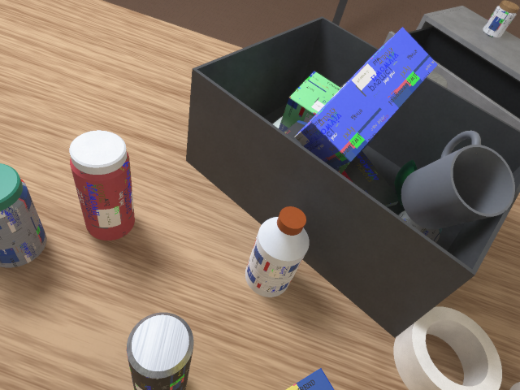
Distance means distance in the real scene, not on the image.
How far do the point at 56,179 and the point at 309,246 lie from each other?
0.371m

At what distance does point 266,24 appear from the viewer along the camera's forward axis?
2299 mm

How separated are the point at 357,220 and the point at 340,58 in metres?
0.368

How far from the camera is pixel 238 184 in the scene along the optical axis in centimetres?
56.0

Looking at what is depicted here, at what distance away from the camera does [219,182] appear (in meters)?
0.592

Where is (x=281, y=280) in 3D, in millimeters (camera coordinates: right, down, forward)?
(26, 104, 469)

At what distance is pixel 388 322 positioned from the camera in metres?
0.492

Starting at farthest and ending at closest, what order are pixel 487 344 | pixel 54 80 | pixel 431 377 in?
pixel 54 80
pixel 487 344
pixel 431 377

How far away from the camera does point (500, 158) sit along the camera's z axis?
0.456m

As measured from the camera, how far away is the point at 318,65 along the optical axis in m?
0.723

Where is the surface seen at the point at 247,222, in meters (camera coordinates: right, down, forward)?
(-0.019, 0.040, 0.572)

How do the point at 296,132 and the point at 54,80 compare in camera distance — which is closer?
the point at 296,132

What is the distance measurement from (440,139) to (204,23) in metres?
1.865

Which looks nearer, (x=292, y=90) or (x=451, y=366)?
(x=451, y=366)

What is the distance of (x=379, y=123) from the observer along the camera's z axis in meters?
0.475

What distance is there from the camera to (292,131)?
21.92 inches

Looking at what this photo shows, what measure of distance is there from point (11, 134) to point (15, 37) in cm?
27.6
